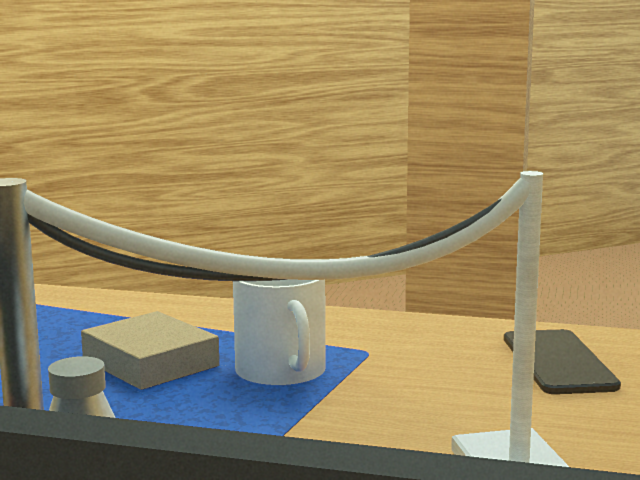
- For this image, determine the depth of the box seen at <151, 349>.
- Close to 93.0 centimetres.
- What's the range from the camera to the phone seen at <567, 364>?
- Around 95.1 centimetres.
- Which is more close to camera, the spot at pixel <593, 375> or the spot at pixel <382, 142>?
- The spot at pixel <593, 375> is closer to the camera.
- At what distance from the camera does the mug seen at <279, 330> appear?
- Depth: 91.5 centimetres.
- I'd like to know the distance between the spot at pixel <558, 432> and the phone seen at <567, 364>.
- It comes to 13.1 centimetres.
- What is the depth value of the spot at pixel <441, 95>?
- The camera is 245.8 centimetres from the spot at pixel <441, 95>.
- How distant is the spot at pixel <593, 375> from the box seen at <151, 349>?
- Somewhere around 38.9 centimetres.
- From this vantage point, how far off is the spot at pixel <558, 432>?
- Approximately 83.1 centimetres.
